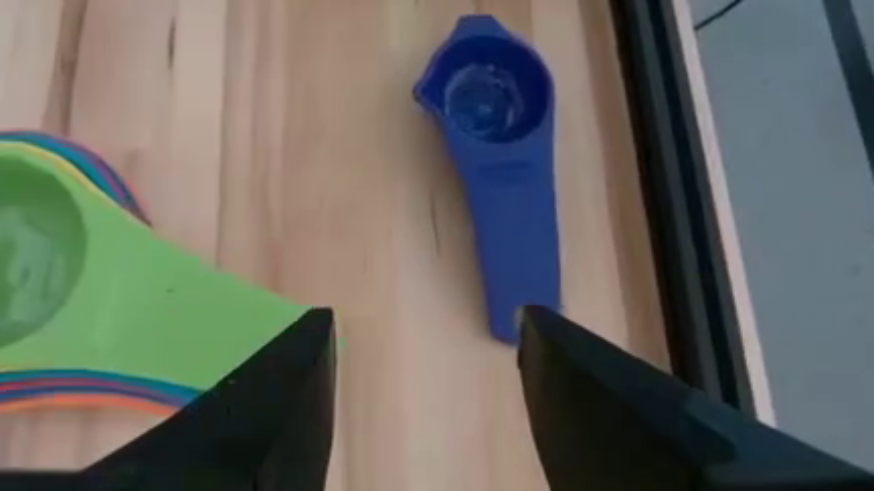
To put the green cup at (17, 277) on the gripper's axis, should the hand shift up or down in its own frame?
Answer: down
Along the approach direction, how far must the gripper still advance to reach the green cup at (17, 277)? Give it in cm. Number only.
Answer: 8.6
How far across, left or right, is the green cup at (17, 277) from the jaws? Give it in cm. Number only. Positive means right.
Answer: -11.9
